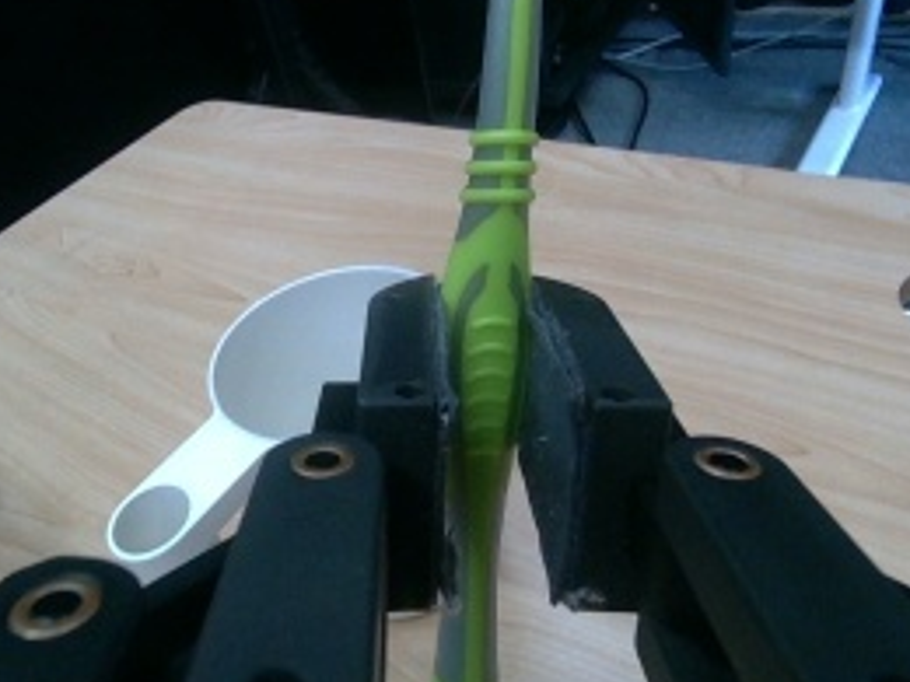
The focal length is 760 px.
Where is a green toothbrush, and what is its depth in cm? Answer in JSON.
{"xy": [488, 302], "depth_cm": 9.5}
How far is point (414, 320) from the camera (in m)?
0.092
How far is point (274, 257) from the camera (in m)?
0.437
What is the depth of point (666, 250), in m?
0.375
